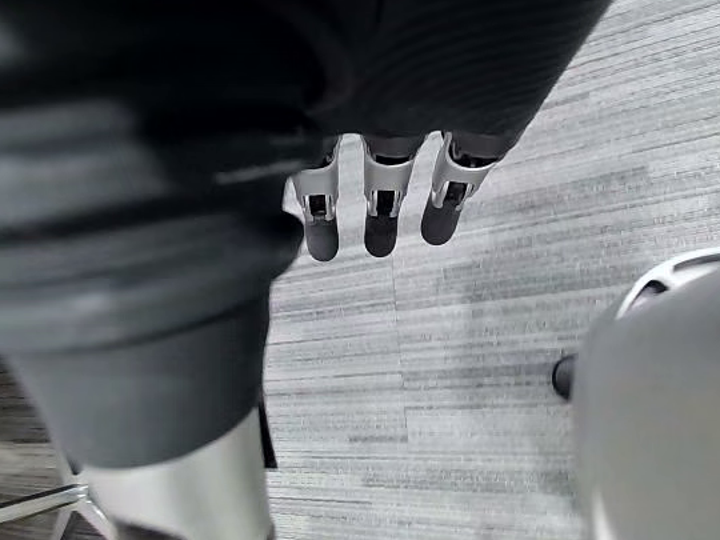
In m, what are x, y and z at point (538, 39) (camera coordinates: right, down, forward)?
(0.026, -0.034, 0.060)

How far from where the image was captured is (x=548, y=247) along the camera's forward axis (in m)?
0.542

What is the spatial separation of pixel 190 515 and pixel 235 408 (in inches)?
0.75

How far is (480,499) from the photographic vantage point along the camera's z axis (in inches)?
21.10

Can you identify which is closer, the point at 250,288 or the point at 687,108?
the point at 250,288

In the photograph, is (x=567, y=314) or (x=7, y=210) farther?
(x=567, y=314)

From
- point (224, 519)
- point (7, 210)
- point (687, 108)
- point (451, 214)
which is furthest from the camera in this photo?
point (687, 108)

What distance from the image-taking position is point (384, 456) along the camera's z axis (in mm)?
592

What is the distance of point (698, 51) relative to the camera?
0.507m

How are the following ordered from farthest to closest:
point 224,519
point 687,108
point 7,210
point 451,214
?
point 687,108 > point 451,214 > point 224,519 > point 7,210

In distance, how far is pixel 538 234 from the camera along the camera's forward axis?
21.62 inches

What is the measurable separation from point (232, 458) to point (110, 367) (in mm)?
27

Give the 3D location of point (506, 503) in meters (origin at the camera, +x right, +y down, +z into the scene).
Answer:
(0.190, 0.304, 0.524)

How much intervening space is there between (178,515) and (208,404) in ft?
0.066

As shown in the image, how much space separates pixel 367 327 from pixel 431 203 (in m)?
0.484

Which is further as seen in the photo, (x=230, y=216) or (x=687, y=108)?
(x=687, y=108)

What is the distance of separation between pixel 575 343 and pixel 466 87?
532mm

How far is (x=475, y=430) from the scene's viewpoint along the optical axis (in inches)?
21.59

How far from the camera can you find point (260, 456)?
0.251 feet

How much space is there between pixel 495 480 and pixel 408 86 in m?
0.585

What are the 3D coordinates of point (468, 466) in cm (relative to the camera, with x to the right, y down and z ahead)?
(14.7, 26.6, 54.6)

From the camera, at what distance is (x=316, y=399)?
25.44 inches

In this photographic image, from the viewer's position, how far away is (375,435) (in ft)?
1.973
